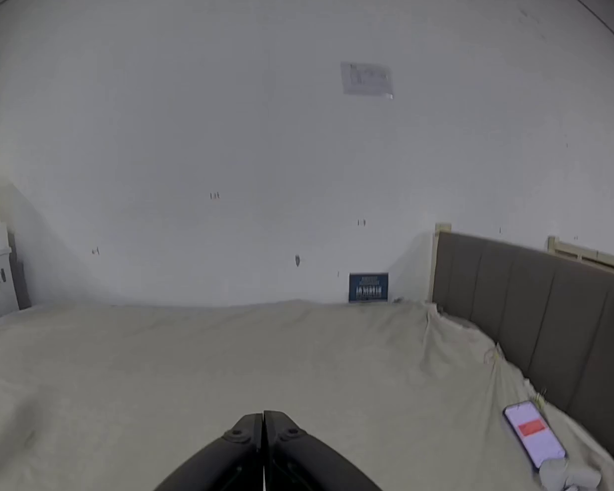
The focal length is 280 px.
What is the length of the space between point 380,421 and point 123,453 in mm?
467

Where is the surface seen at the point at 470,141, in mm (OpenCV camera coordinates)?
(785, -518, 1179)

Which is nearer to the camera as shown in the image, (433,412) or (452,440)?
(452,440)

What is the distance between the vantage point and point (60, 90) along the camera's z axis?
1011 millimetres

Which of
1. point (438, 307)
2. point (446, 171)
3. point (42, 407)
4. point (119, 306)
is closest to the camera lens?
point (42, 407)

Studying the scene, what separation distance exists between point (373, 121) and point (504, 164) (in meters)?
0.709

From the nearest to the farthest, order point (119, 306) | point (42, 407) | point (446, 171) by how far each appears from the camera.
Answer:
point (42, 407)
point (119, 306)
point (446, 171)

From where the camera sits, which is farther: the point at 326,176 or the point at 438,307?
the point at 326,176

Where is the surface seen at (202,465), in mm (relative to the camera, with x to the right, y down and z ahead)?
(-27, 59, 56)

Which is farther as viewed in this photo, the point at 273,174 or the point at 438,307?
the point at 273,174

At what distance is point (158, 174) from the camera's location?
3.666 ft

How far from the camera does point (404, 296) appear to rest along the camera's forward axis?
1.236 m

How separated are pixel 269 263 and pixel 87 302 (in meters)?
0.937

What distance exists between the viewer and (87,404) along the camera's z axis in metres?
0.407

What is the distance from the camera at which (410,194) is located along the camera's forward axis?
1.193 m

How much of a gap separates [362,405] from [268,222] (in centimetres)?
83.8

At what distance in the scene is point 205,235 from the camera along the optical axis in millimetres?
1160

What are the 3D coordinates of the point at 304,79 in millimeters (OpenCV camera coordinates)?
(11, -722, 1113)

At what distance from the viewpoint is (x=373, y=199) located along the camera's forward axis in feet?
3.894

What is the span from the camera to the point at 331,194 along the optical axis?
1176 millimetres

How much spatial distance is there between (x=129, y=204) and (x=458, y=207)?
149.8 cm

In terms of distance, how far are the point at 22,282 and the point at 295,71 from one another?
187.9cm

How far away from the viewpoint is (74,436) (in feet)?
1.015
